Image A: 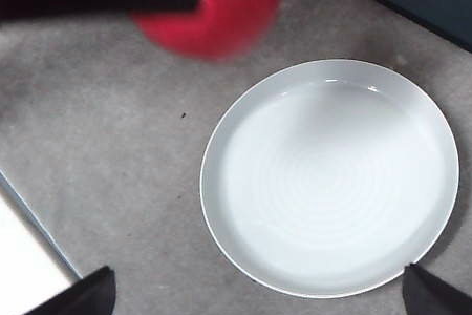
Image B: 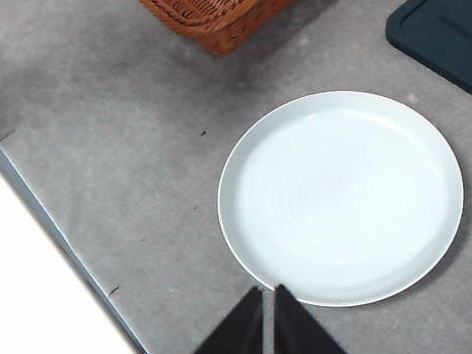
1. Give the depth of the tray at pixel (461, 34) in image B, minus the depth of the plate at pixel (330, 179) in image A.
6.5 centimeters.
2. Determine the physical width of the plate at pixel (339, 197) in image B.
18.5 centimeters.
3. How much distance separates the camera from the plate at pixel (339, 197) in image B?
36.6 centimeters.
